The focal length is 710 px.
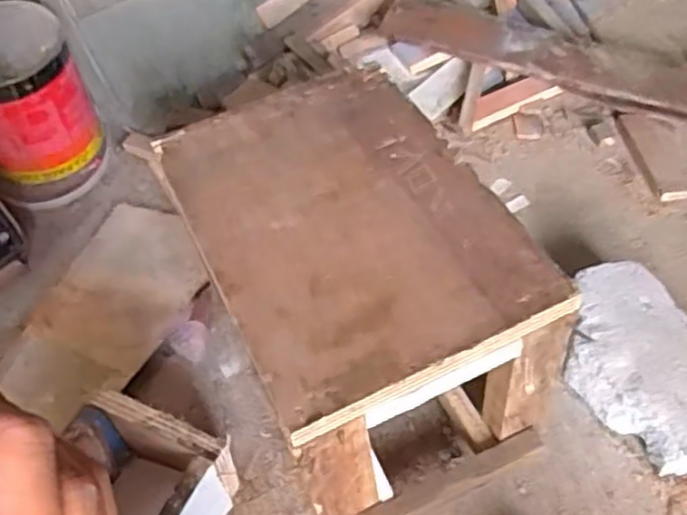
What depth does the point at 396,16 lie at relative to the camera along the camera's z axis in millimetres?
1020

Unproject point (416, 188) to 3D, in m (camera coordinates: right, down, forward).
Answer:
(0.059, -0.055, 0.569)

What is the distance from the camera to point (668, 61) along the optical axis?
3.153 feet

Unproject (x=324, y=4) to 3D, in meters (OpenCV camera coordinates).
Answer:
(-0.027, -0.366, 1.053)

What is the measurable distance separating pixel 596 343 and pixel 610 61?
46.2 cm

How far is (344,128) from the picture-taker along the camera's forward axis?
0.607 metres

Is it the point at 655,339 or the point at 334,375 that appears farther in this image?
the point at 655,339

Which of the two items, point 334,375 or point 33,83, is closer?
point 334,375

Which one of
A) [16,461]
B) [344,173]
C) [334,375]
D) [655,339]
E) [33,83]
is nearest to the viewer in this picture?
[16,461]

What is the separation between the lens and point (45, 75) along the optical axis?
819 mm

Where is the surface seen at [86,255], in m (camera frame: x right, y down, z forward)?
(-0.296, -0.001, 0.832)

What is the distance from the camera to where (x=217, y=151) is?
23.87 inches

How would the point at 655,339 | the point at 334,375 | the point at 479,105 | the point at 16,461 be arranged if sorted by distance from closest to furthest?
the point at 16,461
the point at 334,375
the point at 655,339
the point at 479,105

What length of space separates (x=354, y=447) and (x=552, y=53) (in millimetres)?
659

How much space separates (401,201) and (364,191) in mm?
31

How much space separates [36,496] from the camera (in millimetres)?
163

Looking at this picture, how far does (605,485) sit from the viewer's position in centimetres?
63.3

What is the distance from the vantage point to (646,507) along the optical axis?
61.7cm

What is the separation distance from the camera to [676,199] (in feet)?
2.789

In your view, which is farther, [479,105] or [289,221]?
[479,105]

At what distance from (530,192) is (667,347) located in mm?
304

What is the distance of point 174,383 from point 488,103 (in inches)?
21.77

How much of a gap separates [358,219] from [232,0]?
0.594m
